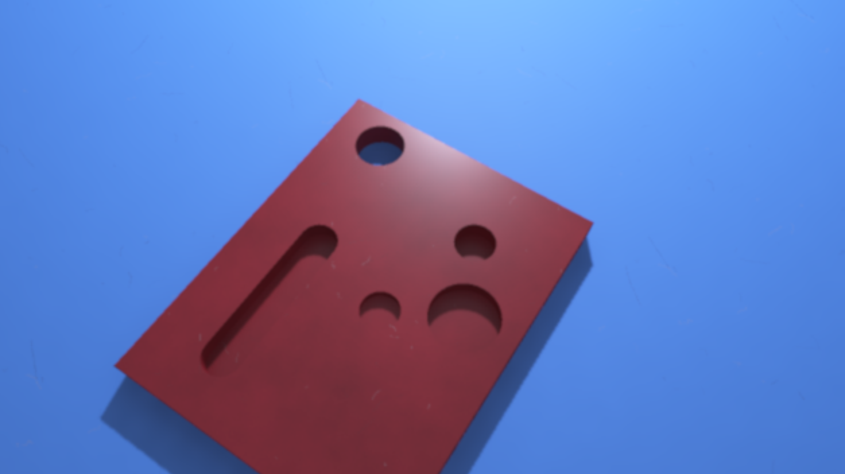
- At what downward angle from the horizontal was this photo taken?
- approximately 60 deg
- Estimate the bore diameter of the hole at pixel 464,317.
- approximately 4 cm
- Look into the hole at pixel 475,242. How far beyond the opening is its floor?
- approximately 1 cm
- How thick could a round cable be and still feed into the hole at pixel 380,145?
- approximately 3 cm
